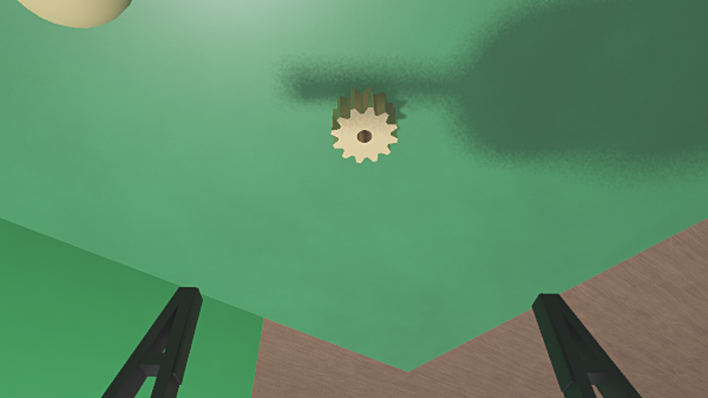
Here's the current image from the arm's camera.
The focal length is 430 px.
(1) Is the gear seen at (364, 117) less than 36 mm from the gripper's fingertips? True or false?
Solution: false
(2) Is the surface at (334, 59) less than 40 mm from the gripper's fingertips? True or false?
Solution: false
(3) Is the surface at (579, 261) less than 140 mm from the gripper's fingertips? True or false?
Solution: false
(4) Is the surface at (387, 67) less than 40 mm from the gripper's fingertips? True or false?
Solution: false
